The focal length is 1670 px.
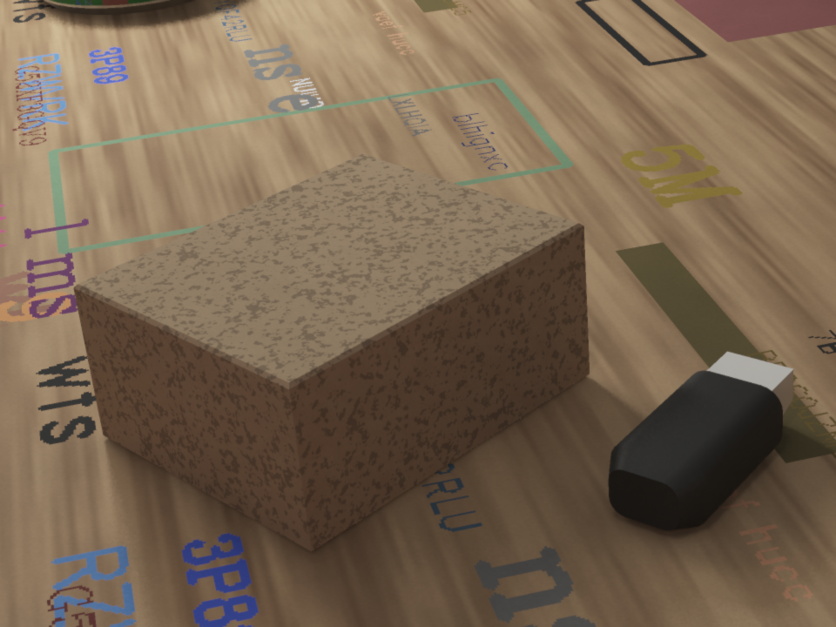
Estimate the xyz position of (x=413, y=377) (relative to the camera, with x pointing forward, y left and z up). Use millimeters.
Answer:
(340, 1, -13)

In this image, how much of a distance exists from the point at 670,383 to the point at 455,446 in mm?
56

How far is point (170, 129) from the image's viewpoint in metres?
0.55

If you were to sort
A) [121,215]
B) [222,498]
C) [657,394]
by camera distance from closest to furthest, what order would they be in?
1. [222,498]
2. [657,394]
3. [121,215]

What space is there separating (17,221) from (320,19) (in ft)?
0.61

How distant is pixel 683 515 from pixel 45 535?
13.1cm

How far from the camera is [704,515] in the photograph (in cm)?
32.7

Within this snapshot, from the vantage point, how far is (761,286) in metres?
0.42

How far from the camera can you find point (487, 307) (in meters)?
0.35

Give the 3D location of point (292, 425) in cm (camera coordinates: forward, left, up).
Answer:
(32.0, 2.4, -2.1)

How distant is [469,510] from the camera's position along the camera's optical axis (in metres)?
0.34

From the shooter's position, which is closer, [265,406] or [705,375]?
[265,406]

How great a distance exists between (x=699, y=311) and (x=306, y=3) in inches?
11.56

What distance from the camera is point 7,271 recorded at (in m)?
0.46

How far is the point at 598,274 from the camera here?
1.411ft

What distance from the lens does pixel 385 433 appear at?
33.9cm

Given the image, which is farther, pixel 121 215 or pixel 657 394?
pixel 121 215
